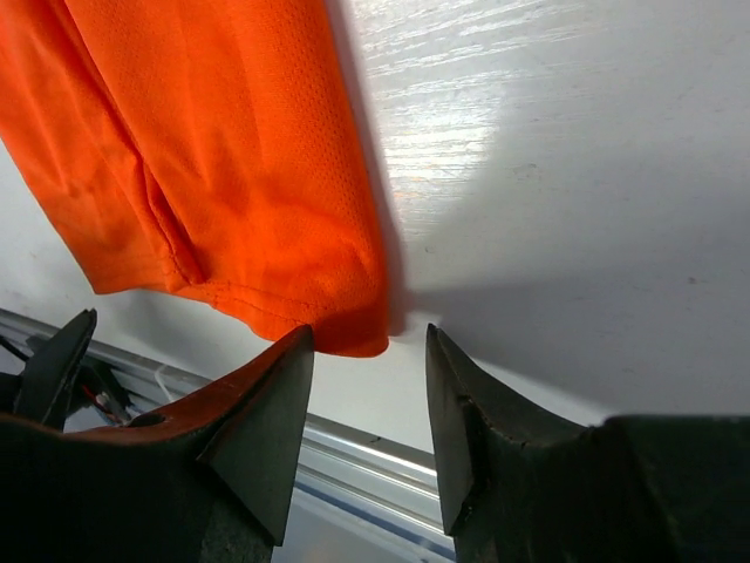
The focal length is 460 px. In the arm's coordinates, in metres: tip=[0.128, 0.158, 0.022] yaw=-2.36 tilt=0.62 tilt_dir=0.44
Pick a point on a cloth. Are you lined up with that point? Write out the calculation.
Cloth: at (178, 134)
Going straight down, the gripper lands at: (378, 326)
Offset right in the image ≈ -0.078 m
Offset up in the image ≈ 0.049 m
Image right, in the arm's axes = (cos(yaw), sin(yaw)) = (cos(-2.36), sin(-2.36)) = (-0.710, -0.704)
Image up, in the arm's axes = (-sin(yaw), cos(yaw)) = (0.704, -0.710)
Move = offset right * image right + offset up * image up = -0.078 * (-0.710, -0.704) + 0.049 * (0.704, -0.710) = (0.090, 0.020) m
Goal = tip + move = (0.128, 0.158) + (0.090, 0.020) = (0.218, 0.178) m
Length of the move = sqrt(0.090^2 + 0.020^2) = 0.092 m
Lined up (within 0.02 m)? 0.092 >= 0.02, so no
